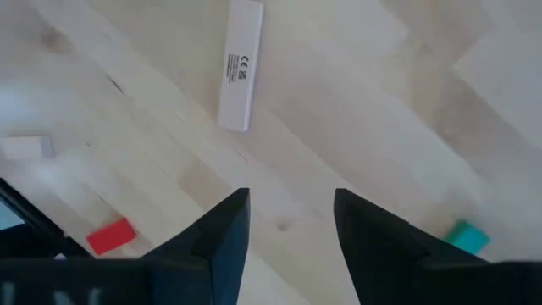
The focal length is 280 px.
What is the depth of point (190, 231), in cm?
6.8
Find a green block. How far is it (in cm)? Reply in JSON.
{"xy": [466, 236], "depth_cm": 27.1}
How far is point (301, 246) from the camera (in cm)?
32.2
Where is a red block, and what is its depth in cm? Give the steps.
Pixel: (117, 234)
Opposite edges: (107, 226), (116, 246)
Apparent span = sqrt((116 - 107)^2 + (246 - 226)^2) = 22 px
True span: about 2.9 cm
Distance = focal length * true span / apparent span = 280 * 2.9 / 22 = 36.9 cm
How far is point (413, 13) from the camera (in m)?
0.24
